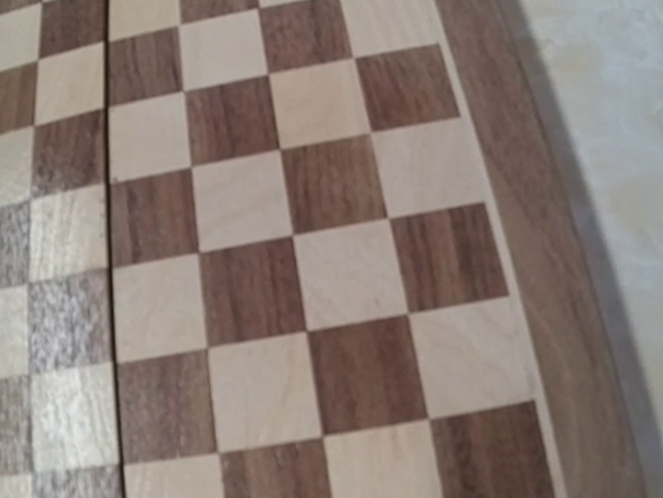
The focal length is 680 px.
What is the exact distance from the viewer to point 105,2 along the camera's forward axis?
25.1cm

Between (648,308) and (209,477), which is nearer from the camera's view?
(209,477)

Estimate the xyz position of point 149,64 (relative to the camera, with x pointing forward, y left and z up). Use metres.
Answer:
(0.237, 0.065, 0.067)

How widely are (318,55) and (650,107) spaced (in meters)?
0.125

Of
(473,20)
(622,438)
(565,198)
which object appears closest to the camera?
(622,438)

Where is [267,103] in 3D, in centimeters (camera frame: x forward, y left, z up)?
(22.6, 2.1, 4.9)

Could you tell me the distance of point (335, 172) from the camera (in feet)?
0.704

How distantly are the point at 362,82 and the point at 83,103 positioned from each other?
3.92 inches

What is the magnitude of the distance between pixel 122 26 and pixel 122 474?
163mm

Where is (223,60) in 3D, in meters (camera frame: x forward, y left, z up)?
(0.234, 0.038, 0.066)

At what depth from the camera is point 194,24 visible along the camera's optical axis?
24.2 centimetres

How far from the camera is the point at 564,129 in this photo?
241 millimetres

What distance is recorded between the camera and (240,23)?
24.0 cm

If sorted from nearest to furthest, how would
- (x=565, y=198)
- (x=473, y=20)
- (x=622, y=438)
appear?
1. (x=622, y=438)
2. (x=565, y=198)
3. (x=473, y=20)

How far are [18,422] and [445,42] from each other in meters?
0.188

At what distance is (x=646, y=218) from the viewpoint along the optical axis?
0.226 meters

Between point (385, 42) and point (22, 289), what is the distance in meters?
0.148

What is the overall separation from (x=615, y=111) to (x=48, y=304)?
0.210 metres

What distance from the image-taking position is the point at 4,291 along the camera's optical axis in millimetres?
210

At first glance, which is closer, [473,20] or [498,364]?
[498,364]

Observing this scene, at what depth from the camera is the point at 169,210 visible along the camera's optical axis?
0.704 ft

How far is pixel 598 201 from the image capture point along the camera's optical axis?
230 mm

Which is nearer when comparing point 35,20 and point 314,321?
point 314,321
